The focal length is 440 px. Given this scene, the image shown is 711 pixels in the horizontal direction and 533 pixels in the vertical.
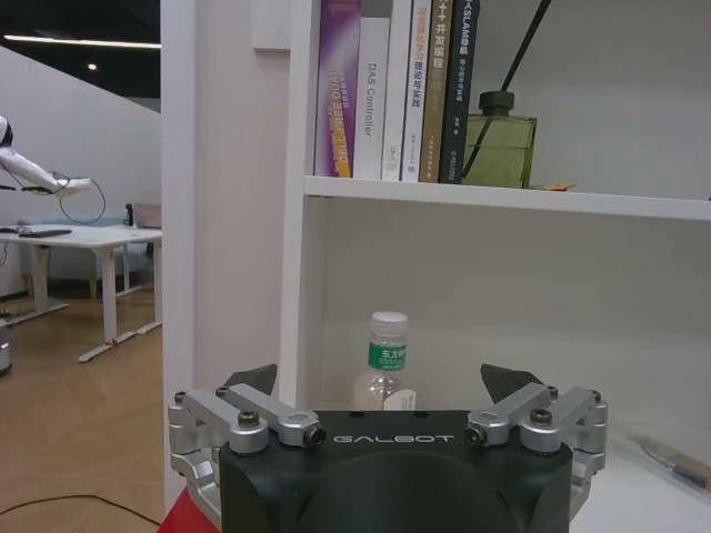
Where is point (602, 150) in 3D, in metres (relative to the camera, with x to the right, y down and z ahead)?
(0.360, -0.177, 0.635)

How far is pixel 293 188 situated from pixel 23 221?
4.22 metres

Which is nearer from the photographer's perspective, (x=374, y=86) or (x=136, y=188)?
(x=374, y=86)

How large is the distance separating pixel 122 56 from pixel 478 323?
258.25 inches

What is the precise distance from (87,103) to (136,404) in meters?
3.78

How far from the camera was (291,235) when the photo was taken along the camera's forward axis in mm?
431

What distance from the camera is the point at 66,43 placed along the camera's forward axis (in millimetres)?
5553

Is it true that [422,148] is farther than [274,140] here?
No

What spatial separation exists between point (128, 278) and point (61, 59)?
11.359 feet

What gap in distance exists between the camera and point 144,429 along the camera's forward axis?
1.95 metres

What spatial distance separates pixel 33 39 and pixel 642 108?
6989 mm

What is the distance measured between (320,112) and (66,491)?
5.665 feet

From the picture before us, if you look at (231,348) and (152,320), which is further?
(152,320)

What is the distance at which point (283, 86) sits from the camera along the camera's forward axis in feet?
2.12

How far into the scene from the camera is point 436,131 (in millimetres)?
461

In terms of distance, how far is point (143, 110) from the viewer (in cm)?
537.0

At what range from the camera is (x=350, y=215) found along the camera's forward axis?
66.3 centimetres

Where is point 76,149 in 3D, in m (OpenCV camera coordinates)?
(-2.820, -1.227, 4.363)

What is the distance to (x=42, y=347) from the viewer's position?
9.201 ft

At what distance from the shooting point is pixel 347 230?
66.6cm

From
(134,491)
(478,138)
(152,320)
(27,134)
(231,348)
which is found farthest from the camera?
(27,134)

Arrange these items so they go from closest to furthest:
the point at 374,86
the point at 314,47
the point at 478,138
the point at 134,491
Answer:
the point at 314,47, the point at 374,86, the point at 478,138, the point at 134,491

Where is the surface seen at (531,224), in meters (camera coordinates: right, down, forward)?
(0.263, -0.070, 0.656)
